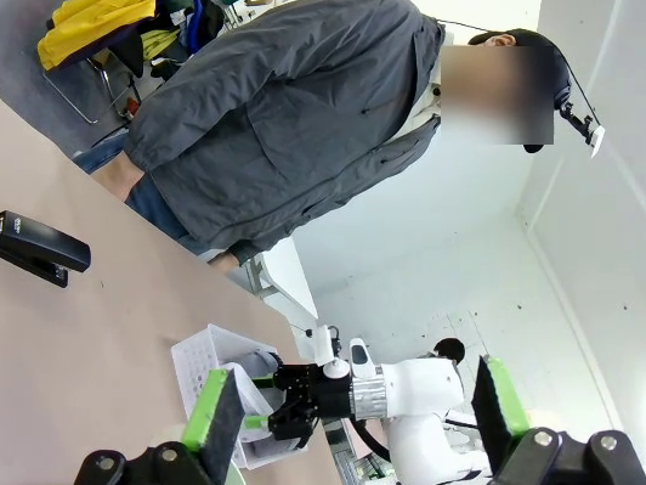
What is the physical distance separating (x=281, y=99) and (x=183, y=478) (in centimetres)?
75.4

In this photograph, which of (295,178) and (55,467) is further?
(295,178)

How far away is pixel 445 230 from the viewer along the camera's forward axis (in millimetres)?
3561

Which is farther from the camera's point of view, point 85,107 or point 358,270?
point 358,270

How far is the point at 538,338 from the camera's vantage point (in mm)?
3138

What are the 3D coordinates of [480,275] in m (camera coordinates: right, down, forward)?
(1.304, 0.274, 3.492)

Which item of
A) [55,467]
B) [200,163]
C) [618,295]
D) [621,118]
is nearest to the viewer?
[55,467]

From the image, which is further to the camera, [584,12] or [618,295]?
[618,295]

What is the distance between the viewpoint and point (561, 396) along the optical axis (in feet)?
9.489

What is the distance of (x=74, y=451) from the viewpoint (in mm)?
341

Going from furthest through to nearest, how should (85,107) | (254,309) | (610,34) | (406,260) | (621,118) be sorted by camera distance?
(406,260)
(85,107)
(621,118)
(610,34)
(254,309)

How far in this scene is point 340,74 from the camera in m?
0.762

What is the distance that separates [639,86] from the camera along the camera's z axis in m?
1.558

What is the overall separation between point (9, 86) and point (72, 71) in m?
0.620

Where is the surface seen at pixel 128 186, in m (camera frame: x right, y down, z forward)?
(-0.349, -0.100, 0.732)

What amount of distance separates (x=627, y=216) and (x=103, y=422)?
8.291 ft

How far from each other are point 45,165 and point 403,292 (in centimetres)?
335.7

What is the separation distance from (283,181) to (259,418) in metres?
0.441

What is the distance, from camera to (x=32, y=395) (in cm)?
32.1

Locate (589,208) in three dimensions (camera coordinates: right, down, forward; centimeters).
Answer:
(167.4, -21.1, 241.3)

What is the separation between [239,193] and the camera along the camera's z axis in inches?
32.67

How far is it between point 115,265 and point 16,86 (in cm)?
158.6

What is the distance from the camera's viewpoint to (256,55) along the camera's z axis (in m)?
0.676
